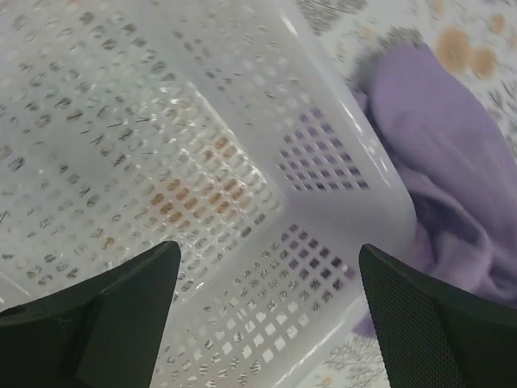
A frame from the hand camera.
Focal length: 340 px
Projected onto the approach axis, the distance from the fingertips to the fabric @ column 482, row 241 comes to 4.1cm.
Relative to the jaws, the side-to-side position of the fabric is 13.7cm to the right.
